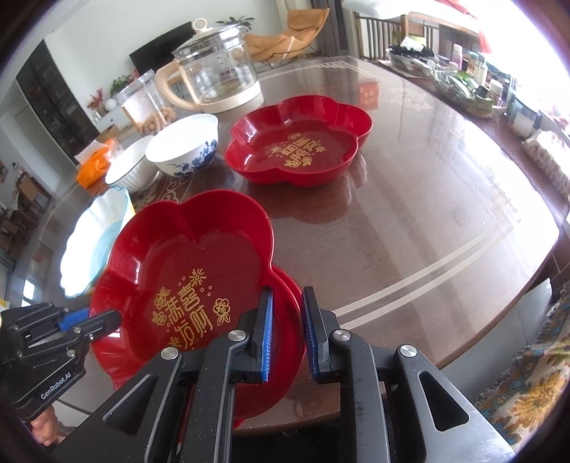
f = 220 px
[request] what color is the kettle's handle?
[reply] Beige
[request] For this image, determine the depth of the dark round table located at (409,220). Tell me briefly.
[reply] The camera sees the dark round table located at (409,220) at a depth of 18.8 cm.
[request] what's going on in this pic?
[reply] A black gripper is holding a red scalloped dish with gold designs over a shiny dark table that has other bowls and a clear kettle on it.
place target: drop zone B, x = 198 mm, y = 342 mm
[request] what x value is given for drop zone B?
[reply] The x value for drop zone B is 198 mm.
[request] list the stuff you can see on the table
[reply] Red scalloped dishes, several white and blue bowls, a clear kettle and a glass container.
